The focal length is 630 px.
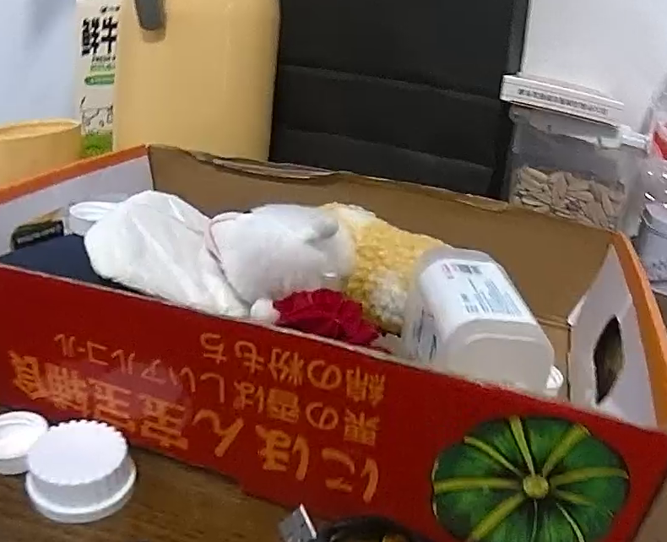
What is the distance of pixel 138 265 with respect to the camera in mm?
251

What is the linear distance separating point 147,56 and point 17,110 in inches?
21.74

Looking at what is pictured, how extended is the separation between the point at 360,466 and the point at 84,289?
10.8cm

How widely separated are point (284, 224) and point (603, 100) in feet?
1.020

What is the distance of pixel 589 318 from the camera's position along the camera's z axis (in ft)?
1.106

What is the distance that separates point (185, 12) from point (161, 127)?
0.096 m

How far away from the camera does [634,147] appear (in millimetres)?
464

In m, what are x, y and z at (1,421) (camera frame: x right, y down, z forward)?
(-0.133, 0.054, 0.220)

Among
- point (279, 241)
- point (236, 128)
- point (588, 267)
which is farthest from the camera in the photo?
point (236, 128)

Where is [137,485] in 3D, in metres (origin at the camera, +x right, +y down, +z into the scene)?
(-0.072, 0.075, 0.210)

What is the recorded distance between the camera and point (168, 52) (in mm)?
465

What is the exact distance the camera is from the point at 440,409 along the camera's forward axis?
171 mm

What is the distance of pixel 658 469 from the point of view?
0.154m

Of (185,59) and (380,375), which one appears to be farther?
(185,59)

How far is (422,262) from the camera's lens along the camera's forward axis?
274 mm

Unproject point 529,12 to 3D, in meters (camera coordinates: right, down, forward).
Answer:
(0.197, -0.276, 0.593)

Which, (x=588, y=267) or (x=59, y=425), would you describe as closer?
(x=59, y=425)

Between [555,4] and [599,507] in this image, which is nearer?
[599,507]

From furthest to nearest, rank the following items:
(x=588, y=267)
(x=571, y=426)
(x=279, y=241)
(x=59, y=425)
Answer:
(x=588, y=267) > (x=279, y=241) > (x=59, y=425) > (x=571, y=426)

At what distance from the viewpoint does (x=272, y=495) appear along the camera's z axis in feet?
0.675

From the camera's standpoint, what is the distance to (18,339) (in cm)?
22.2

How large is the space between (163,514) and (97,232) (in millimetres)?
120

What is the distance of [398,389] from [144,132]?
0.393 m
